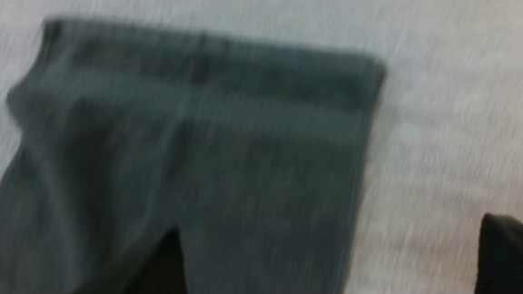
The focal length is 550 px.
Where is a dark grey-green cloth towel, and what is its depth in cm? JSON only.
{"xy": [231, 140], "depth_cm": 40.7}
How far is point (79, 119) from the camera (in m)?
0.44
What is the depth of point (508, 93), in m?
0.38
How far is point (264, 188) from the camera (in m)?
0.39
